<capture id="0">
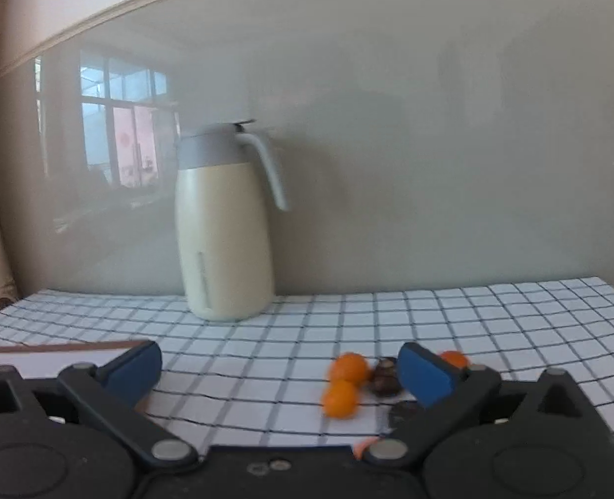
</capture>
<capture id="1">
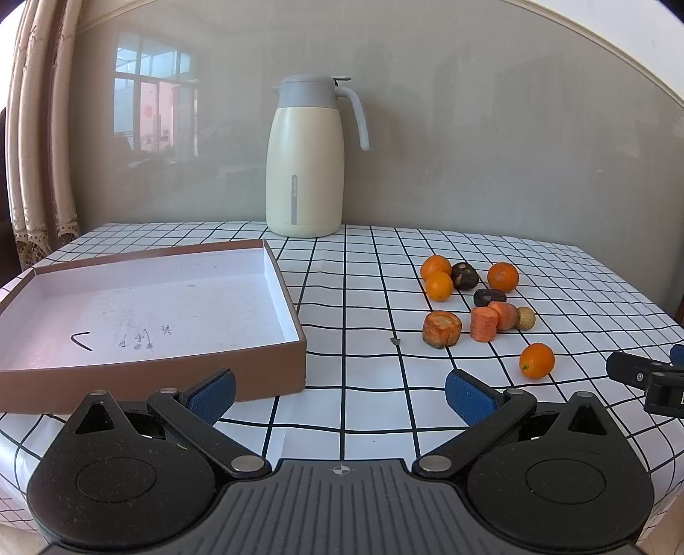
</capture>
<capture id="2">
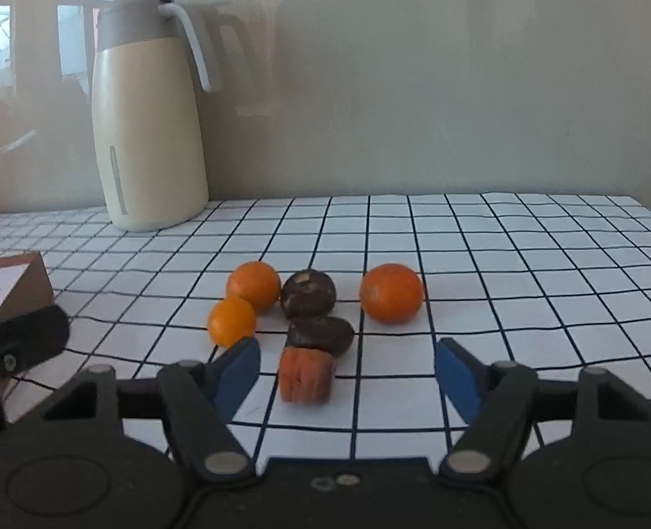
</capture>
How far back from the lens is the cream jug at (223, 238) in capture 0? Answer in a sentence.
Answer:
The depth is 0.479m.
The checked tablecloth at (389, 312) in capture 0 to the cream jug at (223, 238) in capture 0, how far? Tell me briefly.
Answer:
About 0.248m.
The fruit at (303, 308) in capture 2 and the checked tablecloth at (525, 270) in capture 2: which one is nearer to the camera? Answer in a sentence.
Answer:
That would be the fruit.
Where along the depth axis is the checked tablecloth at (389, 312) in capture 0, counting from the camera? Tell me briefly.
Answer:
Roughly 0.497m from the viewpoint.
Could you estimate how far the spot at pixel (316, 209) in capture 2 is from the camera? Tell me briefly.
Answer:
Somewhere near 0.478m.
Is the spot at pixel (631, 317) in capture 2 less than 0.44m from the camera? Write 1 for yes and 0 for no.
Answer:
1
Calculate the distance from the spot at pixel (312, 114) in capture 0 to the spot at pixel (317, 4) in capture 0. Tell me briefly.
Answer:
approx 0.189m
